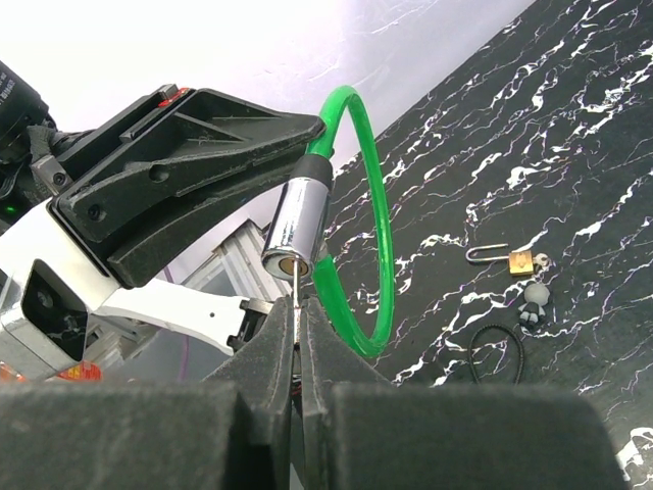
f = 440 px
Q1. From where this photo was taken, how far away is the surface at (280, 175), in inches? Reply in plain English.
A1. Along the camera's viewing axis, the surface at (280, 175) is 8.5in out.

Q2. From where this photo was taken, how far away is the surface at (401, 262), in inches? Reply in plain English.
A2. Along the camera's viewing axis, the surface at (401, 262) is 25.3in out.

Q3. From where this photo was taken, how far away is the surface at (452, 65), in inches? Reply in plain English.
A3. Along the camera's viewing axis, the surface at (452, 65) is 31.6in out.

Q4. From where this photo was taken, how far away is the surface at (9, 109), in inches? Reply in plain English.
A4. Along the camera's viewing axis, the surface at (9, 109) is 8.9in out.

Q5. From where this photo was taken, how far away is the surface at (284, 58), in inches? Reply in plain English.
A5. Along the camera's viewing axis, the surface at (284, 58) is 27.1in out.

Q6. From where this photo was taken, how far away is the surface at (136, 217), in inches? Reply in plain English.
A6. Along the camera's viewing axis, the surface at (136, 217) is 8.4in out.

